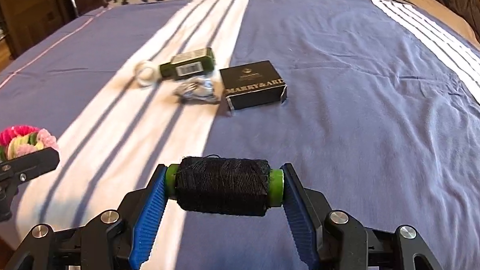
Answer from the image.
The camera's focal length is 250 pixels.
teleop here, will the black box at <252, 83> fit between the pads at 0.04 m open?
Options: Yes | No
No
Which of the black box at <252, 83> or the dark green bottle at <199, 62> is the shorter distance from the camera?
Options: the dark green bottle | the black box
the black box
